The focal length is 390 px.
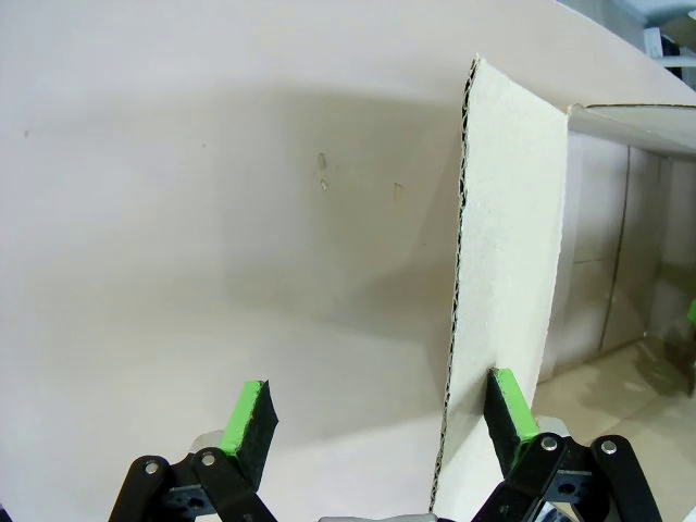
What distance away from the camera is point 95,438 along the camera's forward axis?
9.04 inches

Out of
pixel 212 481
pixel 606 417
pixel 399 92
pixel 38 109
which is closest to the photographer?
pixel 212 481

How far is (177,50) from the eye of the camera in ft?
0.61

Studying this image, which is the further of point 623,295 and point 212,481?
point 623,295

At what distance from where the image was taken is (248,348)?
25.5 centimetres

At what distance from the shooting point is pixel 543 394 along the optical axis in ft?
1.16

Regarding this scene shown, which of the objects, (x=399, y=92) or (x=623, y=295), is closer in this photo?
(x=399, y=92)

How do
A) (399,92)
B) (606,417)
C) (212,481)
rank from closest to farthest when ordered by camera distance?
1. (212,481)
2. (399,92)
3. (606,417)

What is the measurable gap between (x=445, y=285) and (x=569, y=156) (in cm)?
16.8

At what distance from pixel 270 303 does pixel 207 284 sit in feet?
0.14

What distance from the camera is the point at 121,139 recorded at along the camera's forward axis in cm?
19.0

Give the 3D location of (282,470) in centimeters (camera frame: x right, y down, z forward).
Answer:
(-6.1, 15.6, 29.4)

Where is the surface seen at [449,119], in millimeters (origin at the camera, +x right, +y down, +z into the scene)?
(67, -116, 260)

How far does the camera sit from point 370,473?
1.082 feet

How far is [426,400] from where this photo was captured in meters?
0.33

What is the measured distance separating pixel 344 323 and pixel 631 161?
1.156 ft

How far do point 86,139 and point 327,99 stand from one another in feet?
0.49

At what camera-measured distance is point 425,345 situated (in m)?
0.31

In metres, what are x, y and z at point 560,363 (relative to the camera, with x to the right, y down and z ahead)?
(0.220, 0.089, 0.377)

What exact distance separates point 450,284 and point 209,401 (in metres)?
0.20

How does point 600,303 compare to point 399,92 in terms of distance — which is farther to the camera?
point 600,303

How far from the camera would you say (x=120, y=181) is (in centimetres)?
19.7

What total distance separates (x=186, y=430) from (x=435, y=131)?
0.28 metres
